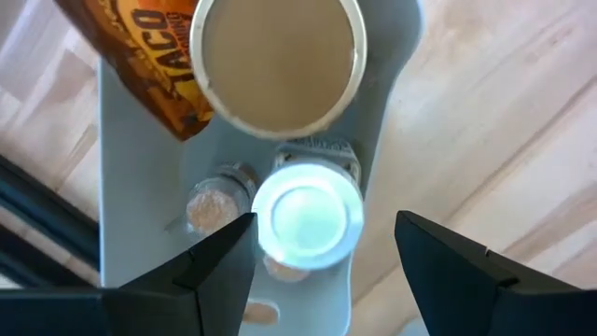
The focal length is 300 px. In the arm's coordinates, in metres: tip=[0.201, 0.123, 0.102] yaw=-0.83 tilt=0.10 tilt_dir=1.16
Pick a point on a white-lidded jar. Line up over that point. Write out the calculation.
White-lidded jar: pixel (306, 217)
Going straight down, the gripper lands at: (328, 213)
Gap right in the image ~ -0.008 m
Gap up in the image ~ -0.002 m
Image right, in the arm's axes = (cos(yaw), sin(yaw)) = (cos(-0.83), sin(-0.83)) = (0.675, -0.738)
Image up, in the arm's axes = (-sin(yaw), cos(yaw)) = (0.738, 0.675)
Move = gap right * image right + gap up * image up = -0.008 * (0.675, -0.738) + (-0.002) * (0.738, 0.675) = (-0.007, 0.005) m
Goal = tip + move = (0.201, 0.123) + (-0.007, 0.005) = (0.194, 0.128) m
Length of the move = sqrt((-0.007)**2 + 0.005**2) = 0.009 m
Lined up to begin with (within 0.02 m)? 0.009 < 0.02, so yes
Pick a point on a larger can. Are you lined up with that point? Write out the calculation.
Larger can: pixel (278, 61)
Going straight down, the gripper lands at: (328, 213)
Gap right in the image ~ -0.017 m
Gap up in the image ~ 0.057 m
Image right, in the arm's axes = (cos(yaw), sin(yaw)) = (cos(-0.83), sin(-0.83)) = (0.675, -0.738)
Image up, in the arm's axes = (-sin(yaw), cos(yaw)) = (0.738, 0.675)
Move = gap right * image right + gap up * image up = -0.017 * (0.675, -0.738) + 0.057 * (0.738, 0.675) = (0.031, 0.051) m
Goal = tip + move = (0.201, 0.123) + (0.031, 0.051) = (0.232, 0.174) m
Length of the move = sqrt(0.031**2 + 0.051**2) = 0.060 m
Lined up (within 0.02 m)? 0.060 >= 0.02, so no
